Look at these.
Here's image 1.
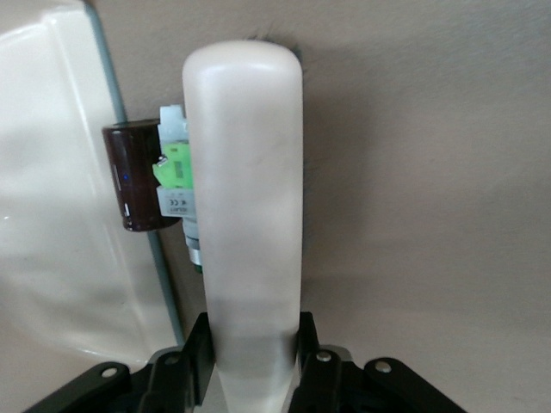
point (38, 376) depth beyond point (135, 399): 17.4 cm
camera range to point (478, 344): 17.7 cm
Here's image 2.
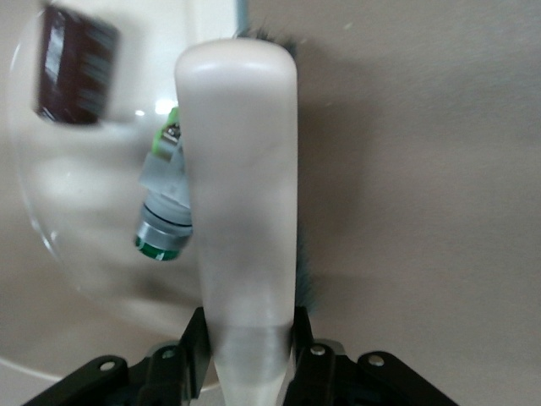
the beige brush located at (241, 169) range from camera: 10.5 cm
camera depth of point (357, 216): 16.5 cm
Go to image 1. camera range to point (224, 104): 9.9 cm
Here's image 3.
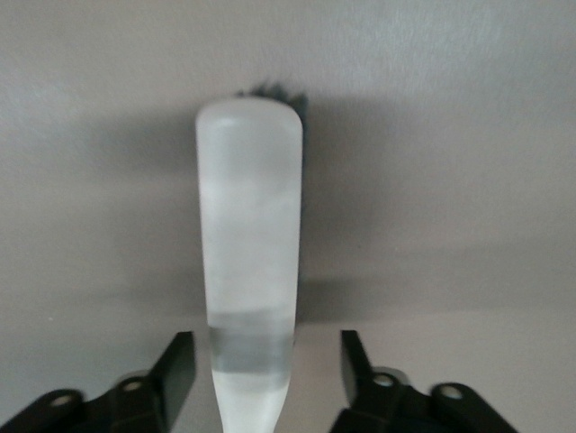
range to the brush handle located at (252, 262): 14.3 cm
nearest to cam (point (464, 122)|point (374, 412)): point (374, 412)
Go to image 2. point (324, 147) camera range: 15.9 cm
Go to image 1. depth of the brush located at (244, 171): 10.6 cm
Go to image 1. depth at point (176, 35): 15.3 cm
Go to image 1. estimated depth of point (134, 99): 17.0 cm
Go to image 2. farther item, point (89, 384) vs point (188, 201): point (188, 201)
